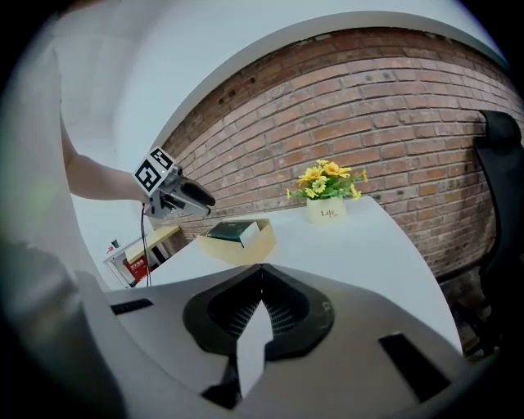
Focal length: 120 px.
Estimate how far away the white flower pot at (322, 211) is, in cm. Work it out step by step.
Physical size ≈ 11.7 cm
Opposite edges: (307, 212), (345, 209)
Size in the image = √((345 - 307)² + (212 - 209)²) = 38 px
Depth = focal length × physical size / size in the image = 120 × 11.7 / 38 = 36.9 cm
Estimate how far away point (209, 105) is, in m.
0.54
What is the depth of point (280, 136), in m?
0.48
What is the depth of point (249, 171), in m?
0.60
